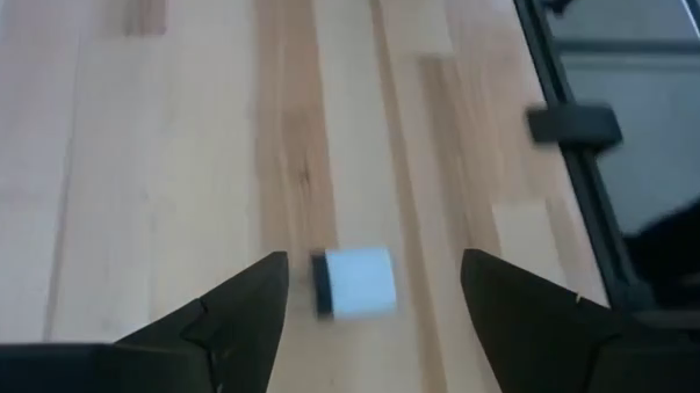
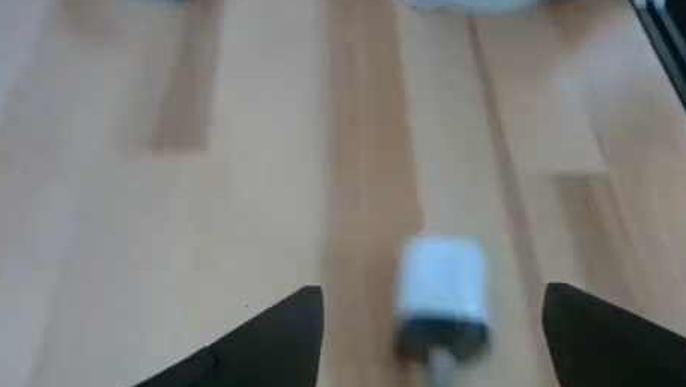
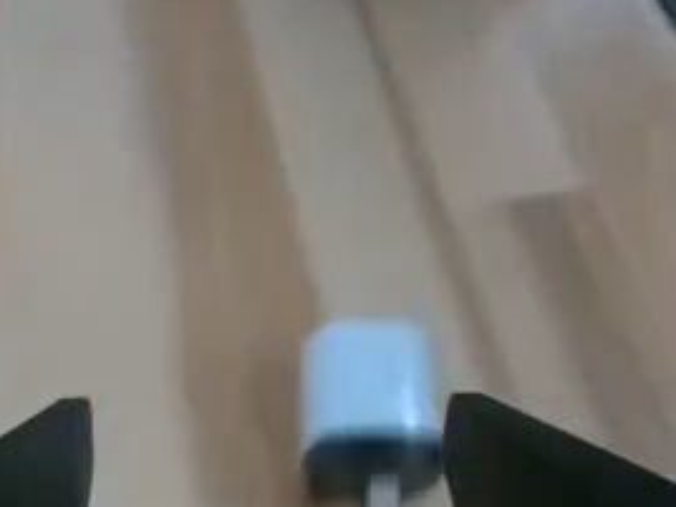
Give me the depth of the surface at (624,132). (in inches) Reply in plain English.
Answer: 10.7 inches, roughly.
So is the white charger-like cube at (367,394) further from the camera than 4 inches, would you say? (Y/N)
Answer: Y
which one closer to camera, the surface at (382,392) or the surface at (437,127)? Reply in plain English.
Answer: Closer: the surface at (382,392)
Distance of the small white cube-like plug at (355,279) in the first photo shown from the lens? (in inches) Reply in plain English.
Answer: Roughly 6.3 inches from the viewpoint.
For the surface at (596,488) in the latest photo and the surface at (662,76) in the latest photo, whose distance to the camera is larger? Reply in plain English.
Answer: The surface at (662,76) in the latest photo is further away.
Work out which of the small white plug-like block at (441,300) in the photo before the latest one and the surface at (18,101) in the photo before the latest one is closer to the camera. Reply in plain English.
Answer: The small white plug-like block at (441,300) in the photo before the latest one is closer.
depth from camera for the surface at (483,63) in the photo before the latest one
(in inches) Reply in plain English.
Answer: Maybe 9.9 inches.
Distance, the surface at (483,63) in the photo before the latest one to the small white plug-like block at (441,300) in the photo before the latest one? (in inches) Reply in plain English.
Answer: The distance is about 5.9 inches.
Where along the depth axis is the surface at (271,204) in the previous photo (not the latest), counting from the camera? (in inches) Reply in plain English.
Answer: The surface at (271,204) in the previous photo (not the latest) sits about 8.0 inches away.
